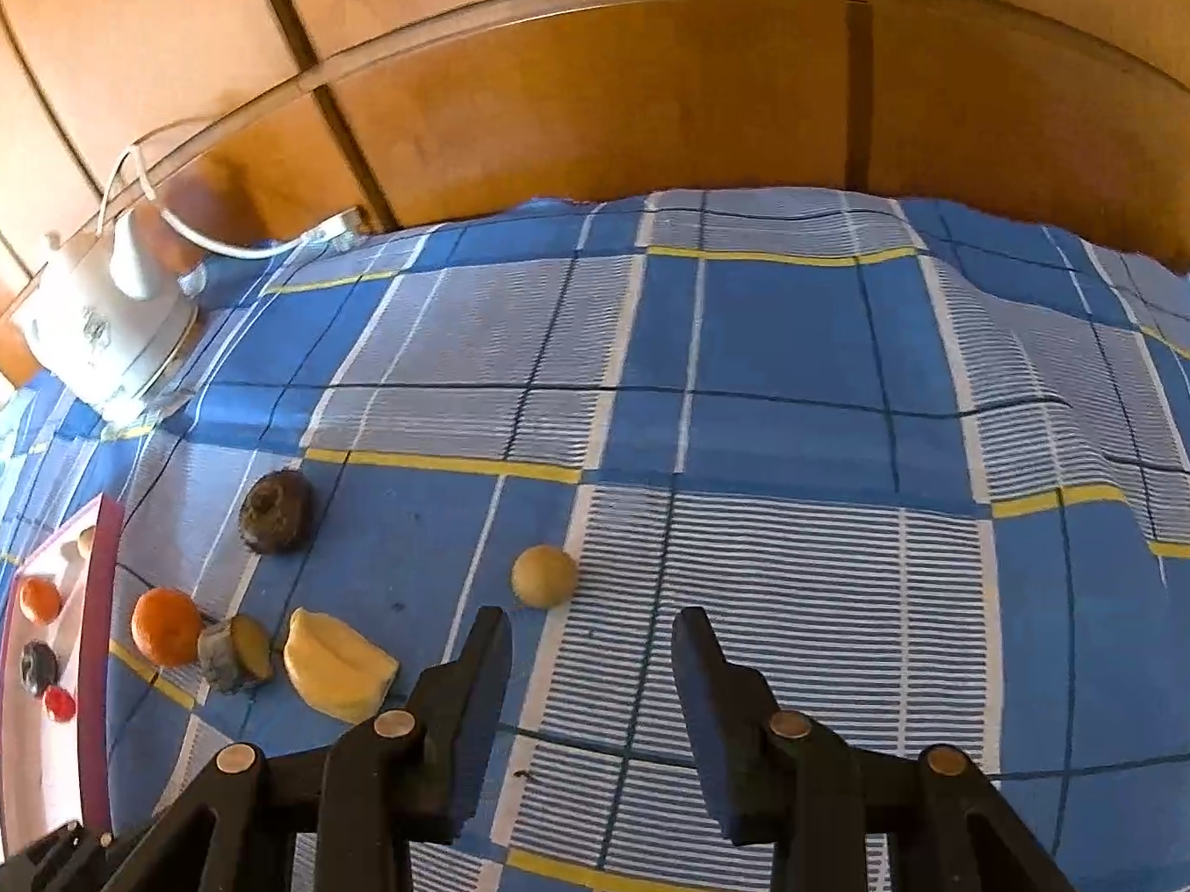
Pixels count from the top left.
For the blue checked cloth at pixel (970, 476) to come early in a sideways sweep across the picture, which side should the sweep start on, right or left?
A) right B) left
A
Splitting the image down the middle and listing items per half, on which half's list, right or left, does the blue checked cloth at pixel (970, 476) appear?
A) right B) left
A
